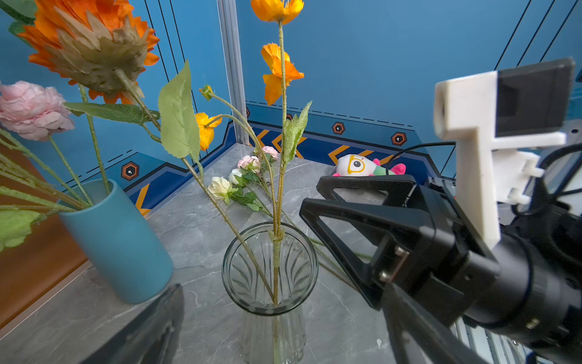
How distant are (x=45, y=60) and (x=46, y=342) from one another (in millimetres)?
431

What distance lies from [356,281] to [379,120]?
63.4 cm

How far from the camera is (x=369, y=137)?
27.77 inches

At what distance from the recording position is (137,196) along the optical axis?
0.555 metres

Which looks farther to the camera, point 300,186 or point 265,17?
point 300,186

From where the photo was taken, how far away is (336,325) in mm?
356

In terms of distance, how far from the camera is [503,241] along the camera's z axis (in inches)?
5.12

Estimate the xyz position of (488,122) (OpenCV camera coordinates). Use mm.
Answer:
(105, -27, 104)

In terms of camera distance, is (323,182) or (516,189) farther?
(323,182)

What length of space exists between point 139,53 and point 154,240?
11.93 inches

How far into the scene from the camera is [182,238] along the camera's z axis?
496mm

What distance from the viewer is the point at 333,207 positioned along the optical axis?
14.3 centimetres

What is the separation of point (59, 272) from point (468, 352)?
26.06 inches

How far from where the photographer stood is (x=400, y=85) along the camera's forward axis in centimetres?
59.3

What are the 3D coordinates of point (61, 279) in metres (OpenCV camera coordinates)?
(-0.473, 0.202, 0.433)

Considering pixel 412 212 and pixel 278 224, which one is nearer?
pixel 412 212

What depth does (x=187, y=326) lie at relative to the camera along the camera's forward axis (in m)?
0.354
